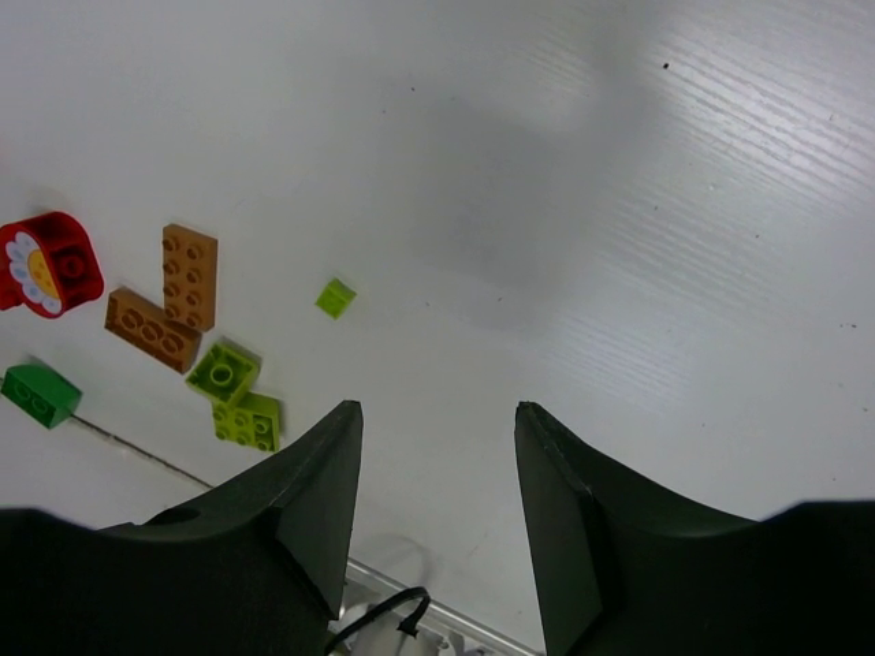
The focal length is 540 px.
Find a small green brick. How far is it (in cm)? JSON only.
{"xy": [34, 388], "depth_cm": 40.0}
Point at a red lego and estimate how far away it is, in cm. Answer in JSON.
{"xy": [49, 272], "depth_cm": 32.9}
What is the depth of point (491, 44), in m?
0.237
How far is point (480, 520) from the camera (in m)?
0.368
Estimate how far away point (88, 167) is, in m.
0.323
